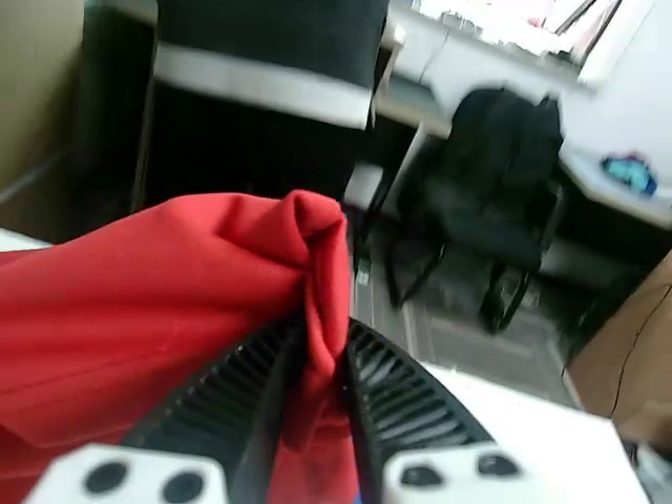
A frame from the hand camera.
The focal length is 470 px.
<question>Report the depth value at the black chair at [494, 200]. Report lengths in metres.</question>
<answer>I'd estimate 1.98 m.</answer>
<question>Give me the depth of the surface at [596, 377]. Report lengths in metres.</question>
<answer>Around 1.90 m.</answer>
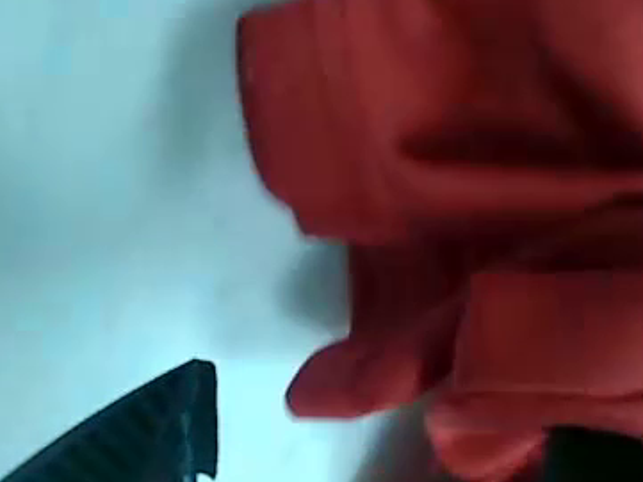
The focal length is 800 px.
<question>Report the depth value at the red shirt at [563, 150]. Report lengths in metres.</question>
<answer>I'd estimate 0.15 m.</answer>
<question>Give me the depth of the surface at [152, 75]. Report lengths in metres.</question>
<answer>Around 0.14 m.</answer>
